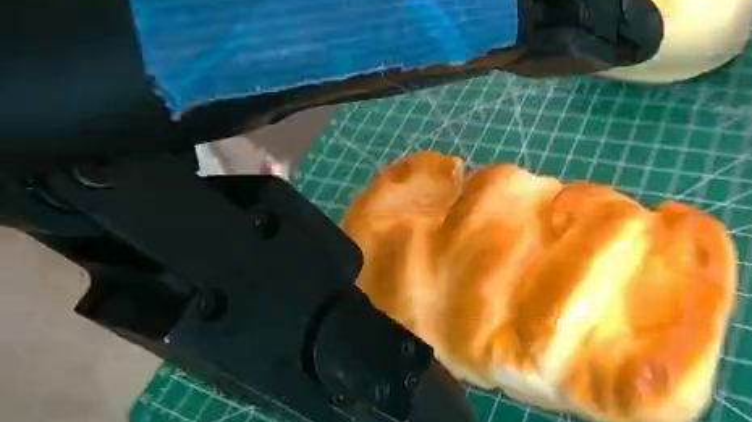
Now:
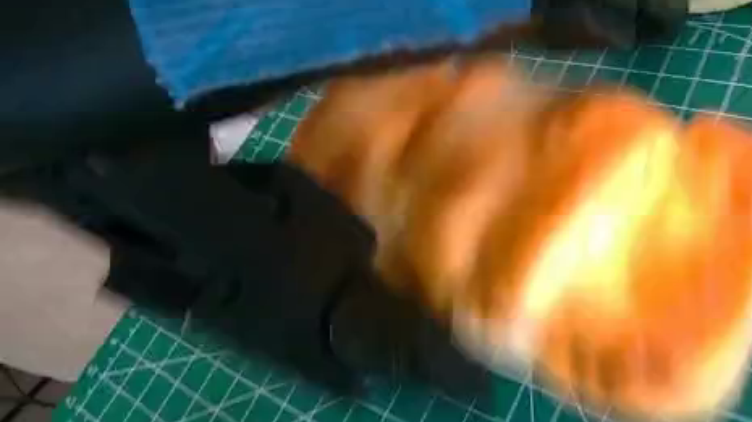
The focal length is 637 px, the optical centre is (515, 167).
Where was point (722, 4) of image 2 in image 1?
[679, 75]
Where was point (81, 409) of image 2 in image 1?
[157, 404]
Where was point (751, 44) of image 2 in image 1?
[701, 100]
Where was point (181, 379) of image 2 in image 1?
hidden
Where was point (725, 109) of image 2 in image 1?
[686, 145]
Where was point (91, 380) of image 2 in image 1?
[163, 384]
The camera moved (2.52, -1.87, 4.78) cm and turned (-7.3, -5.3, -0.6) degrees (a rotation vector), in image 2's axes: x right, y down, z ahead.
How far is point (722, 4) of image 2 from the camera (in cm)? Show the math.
In image 1: (679, 75)
Lens distortion: small
Without the rotation = (679, 75) rotated by (7.3, 5.3, 0.6) degrees = (751, -12)
Parallax in x = 751 − 722 = 29 px
Pixels from centre = 751 − 515 = 236 px
Depth = (focal length × move right − pixels from centre × move ahead) / parallax = (637 × 2.52 − 236 × 4.78) / 29 = (1605.24 − 1128.08) / 29 = 477.16 / 29 = 16.5 cm
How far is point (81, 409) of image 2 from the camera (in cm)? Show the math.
In image 1: (157, 404)
Lens distortion: small
Without the rotation = (157, 404) rotated by (7.3, 5.3, 0.6) degrees = (240, 304)
Parallax in x = 240 − 81 = 159 px
Pixels from centre = 240 − 515 = -275 px
Depth = (focal length × move right − pixels from centre × move ahead) / parallax = (637 × 2.52 − (-275) × 4.78) / 159 = (1605.24 − (-1314.5)) / 159 = 2919.74 / 159 = 18.4 cm
